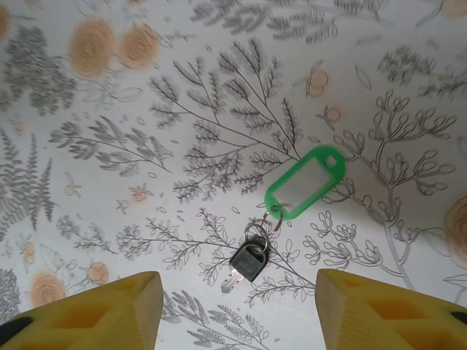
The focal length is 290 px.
> Scanning the photo from top to bottom, do you reach the key at pixel column 247, row 265 before the green tag at pixel column 310, row 183?
no
> If this photo were rotated 180 degrees, which would then sit nearer the top edge, the key at pixel column 247, row 265 or the green tag at pixel column 310, row 183?
the key
